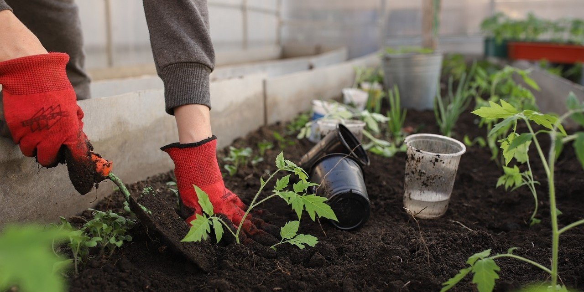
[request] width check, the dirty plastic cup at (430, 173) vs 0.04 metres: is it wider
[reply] yes
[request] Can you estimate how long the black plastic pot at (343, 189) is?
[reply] 0.110 metres
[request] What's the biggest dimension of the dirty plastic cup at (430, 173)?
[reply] 0.125 metres
